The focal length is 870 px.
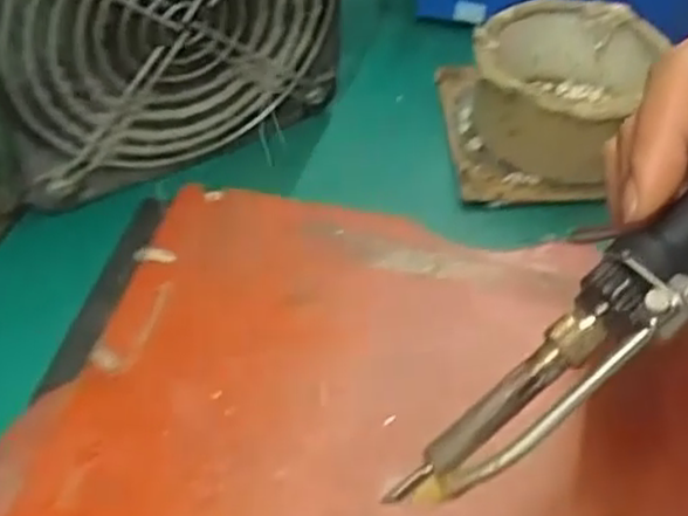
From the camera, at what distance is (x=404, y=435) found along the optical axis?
0.864ft

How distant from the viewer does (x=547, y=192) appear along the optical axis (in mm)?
377

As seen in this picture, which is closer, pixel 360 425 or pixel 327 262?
pixel 360 425

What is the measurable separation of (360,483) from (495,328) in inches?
2.74

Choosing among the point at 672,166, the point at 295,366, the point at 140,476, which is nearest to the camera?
the point at 672,166

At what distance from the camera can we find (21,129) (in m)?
0.340

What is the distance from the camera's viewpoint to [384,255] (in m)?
0.311

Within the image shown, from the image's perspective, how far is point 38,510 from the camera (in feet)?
0.827

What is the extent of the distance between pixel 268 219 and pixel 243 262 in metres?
0.021

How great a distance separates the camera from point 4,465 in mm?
271

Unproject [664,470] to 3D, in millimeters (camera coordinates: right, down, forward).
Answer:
(93, 61, 253)

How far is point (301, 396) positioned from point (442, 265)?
71 millimetres

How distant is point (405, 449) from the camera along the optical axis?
0.261 meters

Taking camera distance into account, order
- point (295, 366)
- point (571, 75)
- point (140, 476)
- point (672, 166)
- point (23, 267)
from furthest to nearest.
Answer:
point (571, 75)
point (23, 267)
point (295, 366)
point (140, 476)
point (672, 166)

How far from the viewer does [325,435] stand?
0.264 meters

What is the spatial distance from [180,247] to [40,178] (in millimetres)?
84

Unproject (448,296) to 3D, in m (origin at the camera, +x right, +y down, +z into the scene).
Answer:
(0.036, 0.013, 0.299)

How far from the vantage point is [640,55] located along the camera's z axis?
398 millimetres

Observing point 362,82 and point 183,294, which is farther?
point 362,82

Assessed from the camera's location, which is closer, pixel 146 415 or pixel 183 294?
pixel 146 415

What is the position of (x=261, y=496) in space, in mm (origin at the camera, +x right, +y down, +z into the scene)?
(-23, 67, 251)

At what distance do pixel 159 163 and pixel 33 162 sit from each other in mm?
54

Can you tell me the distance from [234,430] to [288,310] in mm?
47
